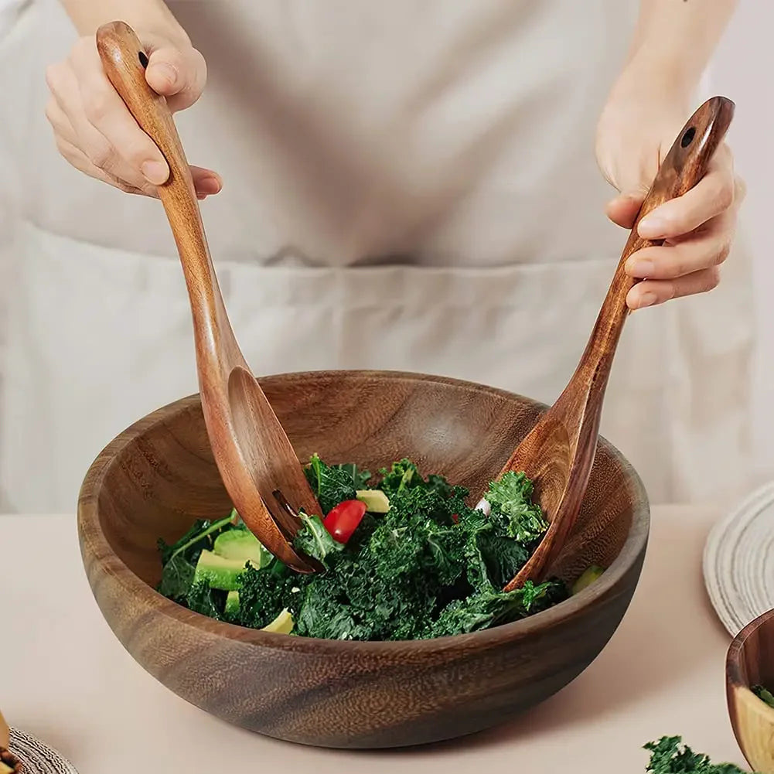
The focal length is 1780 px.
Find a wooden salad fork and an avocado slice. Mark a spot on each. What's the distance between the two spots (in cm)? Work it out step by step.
Wooden salad fork: at (216, 346), depth ≈ 87.5 cm
Avocado slice: at (219, 571), depth ≈ 88.4 cm
Gap in the image plane ≈ 11.1 cm
Depth gap = 88.4 - 87.5 = 0.9 cm
Total distance = √(gap in the image plane² + depth gap²) = √(11.1² + 0.9²) = 11.1 cm
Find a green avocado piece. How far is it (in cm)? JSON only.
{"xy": [241, 547], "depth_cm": 90.7}
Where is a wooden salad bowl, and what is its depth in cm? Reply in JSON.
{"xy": [337, 670], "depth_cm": 74.1}
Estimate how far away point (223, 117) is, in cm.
110.8
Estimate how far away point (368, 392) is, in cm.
99.6
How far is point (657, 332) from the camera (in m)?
1.198
